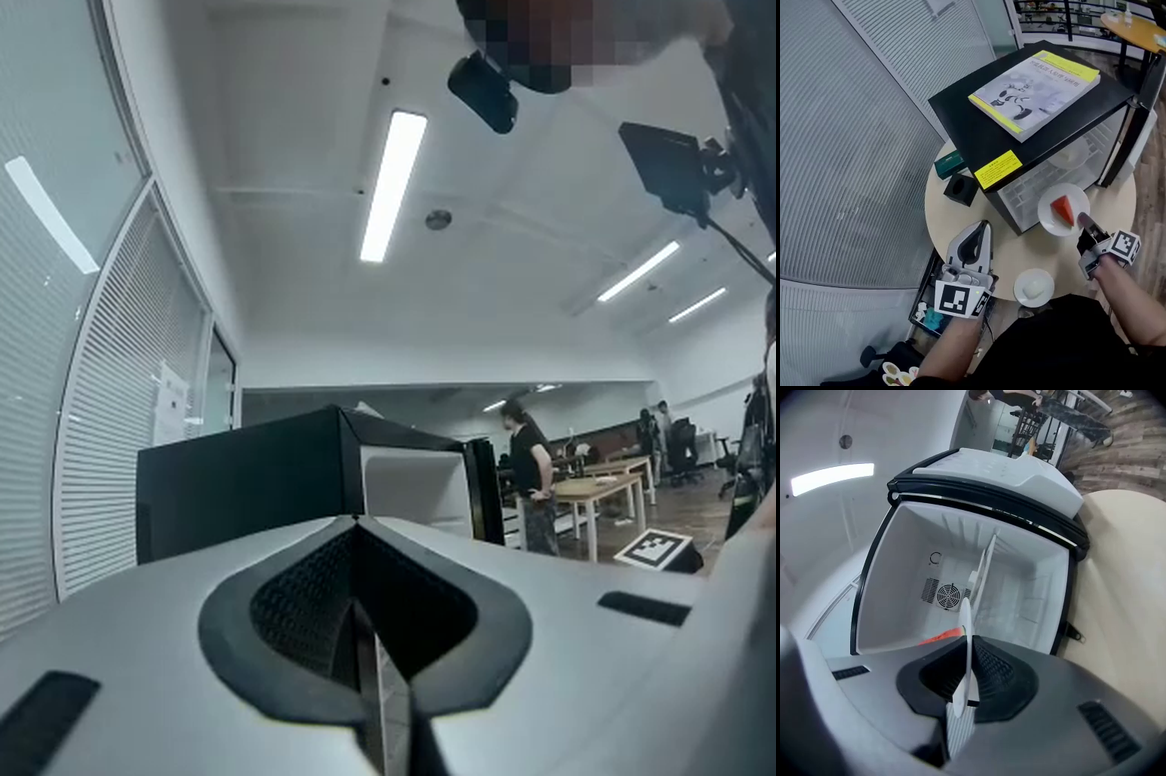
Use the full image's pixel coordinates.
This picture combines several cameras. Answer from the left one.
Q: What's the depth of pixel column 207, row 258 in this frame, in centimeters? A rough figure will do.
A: About 156 centimeters
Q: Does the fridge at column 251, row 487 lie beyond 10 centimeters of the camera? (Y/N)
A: Y
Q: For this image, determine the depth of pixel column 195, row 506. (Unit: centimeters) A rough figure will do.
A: About 19 centimeters
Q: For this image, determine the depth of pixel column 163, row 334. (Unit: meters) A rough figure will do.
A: About 1.07 meters
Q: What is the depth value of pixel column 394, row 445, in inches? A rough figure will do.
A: About 9 inches
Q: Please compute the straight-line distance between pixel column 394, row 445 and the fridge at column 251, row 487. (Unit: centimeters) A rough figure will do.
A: About 11 centimeters
